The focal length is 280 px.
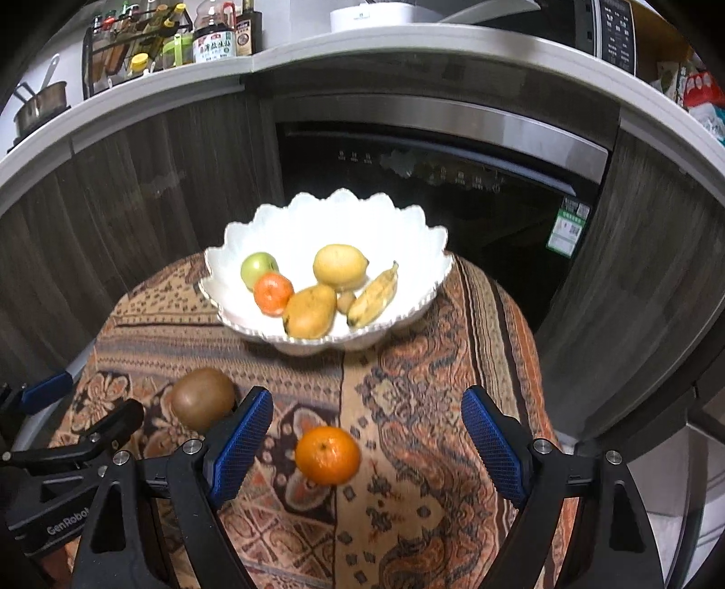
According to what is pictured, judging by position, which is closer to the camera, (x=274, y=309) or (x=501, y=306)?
(x=274, y=309)

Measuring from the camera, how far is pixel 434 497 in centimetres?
17.8

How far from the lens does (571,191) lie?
27.7 cm

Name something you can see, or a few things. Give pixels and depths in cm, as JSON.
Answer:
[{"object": "bowl", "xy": [317, 218], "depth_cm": 39.4}]

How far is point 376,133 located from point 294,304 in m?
0.32

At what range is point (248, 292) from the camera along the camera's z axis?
0.32 m

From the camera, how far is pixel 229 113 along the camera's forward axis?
403mm

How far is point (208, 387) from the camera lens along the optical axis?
8.00 inches

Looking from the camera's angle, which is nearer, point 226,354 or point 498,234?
point 226,354

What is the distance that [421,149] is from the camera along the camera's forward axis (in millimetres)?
367

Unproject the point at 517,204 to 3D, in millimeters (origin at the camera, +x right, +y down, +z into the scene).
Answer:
(218, -155, 338)

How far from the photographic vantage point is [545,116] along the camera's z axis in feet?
0.77

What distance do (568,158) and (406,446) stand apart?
38.7 centimetres

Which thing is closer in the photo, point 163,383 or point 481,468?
point 481,468

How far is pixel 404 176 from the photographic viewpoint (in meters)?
0.41

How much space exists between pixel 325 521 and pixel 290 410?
0.10 m

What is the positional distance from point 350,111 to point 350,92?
1.43 inches

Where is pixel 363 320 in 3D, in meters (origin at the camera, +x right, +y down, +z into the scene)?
(-0.002, 0.008, 0.278)
